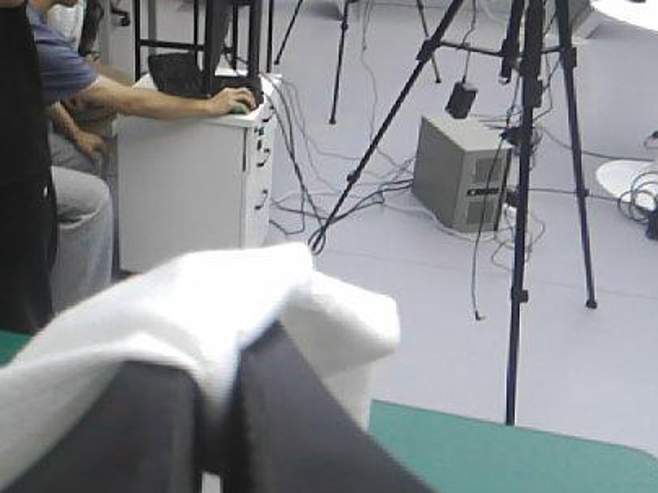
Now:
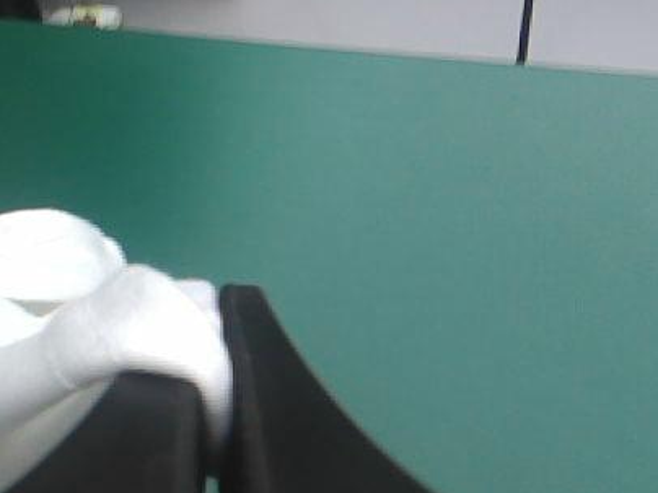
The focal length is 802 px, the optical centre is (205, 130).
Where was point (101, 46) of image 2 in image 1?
hidden
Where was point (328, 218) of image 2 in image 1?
out of view
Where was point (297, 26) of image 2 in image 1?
hidden
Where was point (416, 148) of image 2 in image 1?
out of view
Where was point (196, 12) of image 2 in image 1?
hidden
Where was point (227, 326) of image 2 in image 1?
on the gripper
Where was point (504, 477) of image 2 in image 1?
out of view
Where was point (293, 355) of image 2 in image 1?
on the gripper
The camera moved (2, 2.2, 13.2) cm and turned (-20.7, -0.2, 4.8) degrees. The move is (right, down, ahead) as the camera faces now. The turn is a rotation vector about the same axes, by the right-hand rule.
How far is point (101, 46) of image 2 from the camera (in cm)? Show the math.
In image 1: hidden, so can't triangulate
Estimated depth ≈ 82.7 cm
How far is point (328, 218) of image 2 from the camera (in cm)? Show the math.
In image 1: out of view, so can't triangulate
Estimated depth ≈ 64.8 cm
